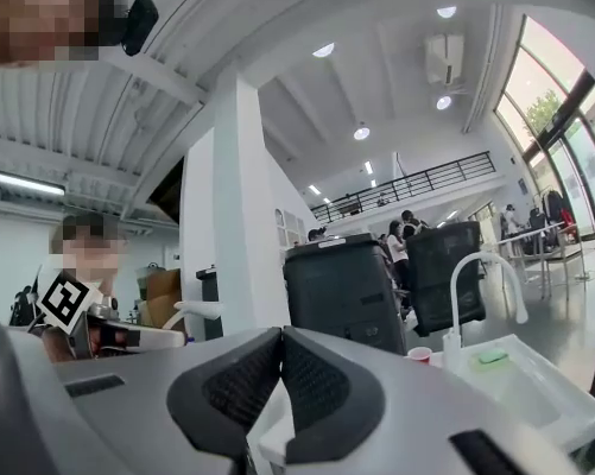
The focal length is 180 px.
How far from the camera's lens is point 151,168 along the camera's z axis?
1.71 meters

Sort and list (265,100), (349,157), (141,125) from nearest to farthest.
(141,125), (265,100), (349,157)

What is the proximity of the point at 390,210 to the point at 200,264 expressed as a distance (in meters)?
5.44

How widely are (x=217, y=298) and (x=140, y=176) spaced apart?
84.13 inches

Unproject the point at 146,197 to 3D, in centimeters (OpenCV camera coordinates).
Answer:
(-228.9, -61.8, 219.0)

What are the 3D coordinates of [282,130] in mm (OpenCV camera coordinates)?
(-480, -3566, 5421)

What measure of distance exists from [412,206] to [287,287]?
18.608 feet

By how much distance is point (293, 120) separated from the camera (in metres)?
5.13

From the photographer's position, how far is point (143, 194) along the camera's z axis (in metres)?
2.10

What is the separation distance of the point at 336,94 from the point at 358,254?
552.7 cm

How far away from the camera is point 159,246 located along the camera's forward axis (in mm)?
3319

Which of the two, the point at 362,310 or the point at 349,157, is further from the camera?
the point at 349,157

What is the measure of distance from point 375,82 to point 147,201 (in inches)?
243.62

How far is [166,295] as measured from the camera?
1293 mm

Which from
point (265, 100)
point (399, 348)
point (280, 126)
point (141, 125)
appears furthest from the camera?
point (280, 126)

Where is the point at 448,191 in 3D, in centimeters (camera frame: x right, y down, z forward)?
(462.2, -139.6, 454.7)

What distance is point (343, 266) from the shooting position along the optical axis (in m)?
0.86

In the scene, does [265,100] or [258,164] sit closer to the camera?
[258,164]

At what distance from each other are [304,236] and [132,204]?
2.95 meters

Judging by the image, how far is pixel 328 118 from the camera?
5.14 m

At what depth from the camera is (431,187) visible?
491.2cm

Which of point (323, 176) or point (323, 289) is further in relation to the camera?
point (323, 176)

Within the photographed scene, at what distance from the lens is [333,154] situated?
6.19 m
